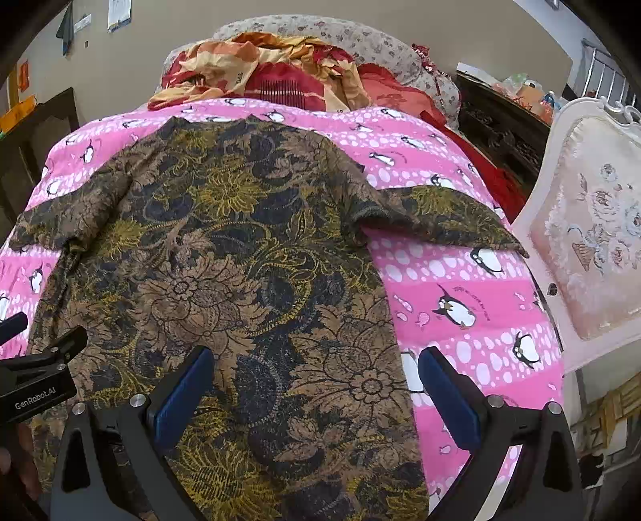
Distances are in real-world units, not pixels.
Q1. Any idea how far the spot at pixel (146, 215) is from the spot at pixel (345, 134)? Use a full sentence.
A1. The spot at pixel (345, 134) lies at a distance from the spot at pixel (146, 215) of about 38 cm.

Q2. How far does the camera sit from the spot at pixel (485, 323)? Use a full sentence.
A2. The camera sees the spot at pixel (485, 323) at a depth of 23 cm.

Q3. How far does the camera sit from the spot at pixel (146, 215)? Use a full sentence.
A3. The z-distance from the camera to the spot at pixel (146, 215) is 26 cm.

Q4. Compute the depth of the spot at pixel (463, 191) in camera coordinates. Use a full sentence.
A4. The z-distance from the camera to the spot at pixel (463, 191) is 35 cm.

